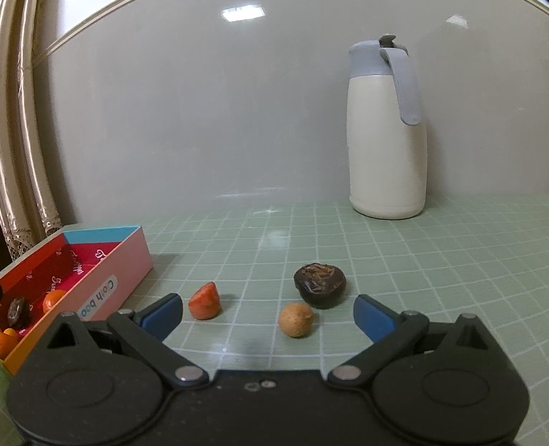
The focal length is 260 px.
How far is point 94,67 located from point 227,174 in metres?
0.46

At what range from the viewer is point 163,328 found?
0.10m

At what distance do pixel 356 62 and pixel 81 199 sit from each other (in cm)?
73.6

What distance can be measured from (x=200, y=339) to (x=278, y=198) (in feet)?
1.19

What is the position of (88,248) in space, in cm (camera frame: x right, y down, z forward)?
(-27.6, 3.6, 32.6)

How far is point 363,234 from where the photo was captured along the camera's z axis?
1.139 ft

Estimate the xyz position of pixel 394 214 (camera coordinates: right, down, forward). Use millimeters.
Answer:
(179, -13, 368)

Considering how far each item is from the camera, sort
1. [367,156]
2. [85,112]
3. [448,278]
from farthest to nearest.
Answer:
[85,112] > [367,156] > [448,278]

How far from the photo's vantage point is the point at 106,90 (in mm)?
488

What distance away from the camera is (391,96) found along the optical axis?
0.30 m

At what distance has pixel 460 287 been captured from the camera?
0.21 m

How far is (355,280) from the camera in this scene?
25.5 cm

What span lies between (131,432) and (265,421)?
0.03 m

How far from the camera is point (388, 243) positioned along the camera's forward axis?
31.4cm

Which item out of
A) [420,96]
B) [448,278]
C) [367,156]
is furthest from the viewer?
[420,96]

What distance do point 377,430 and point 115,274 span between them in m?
0.28

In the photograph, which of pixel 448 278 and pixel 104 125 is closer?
pixel 448 278

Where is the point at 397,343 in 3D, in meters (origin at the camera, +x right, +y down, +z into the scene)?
(0.037, 0.035, 0.068)

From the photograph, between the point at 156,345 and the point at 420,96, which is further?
the point at 420,96

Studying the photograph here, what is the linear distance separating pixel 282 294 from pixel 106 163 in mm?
567

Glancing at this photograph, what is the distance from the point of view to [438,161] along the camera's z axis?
1.473 ft

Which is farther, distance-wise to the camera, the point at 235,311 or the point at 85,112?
the point at 85,112

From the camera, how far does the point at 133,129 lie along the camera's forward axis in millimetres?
517
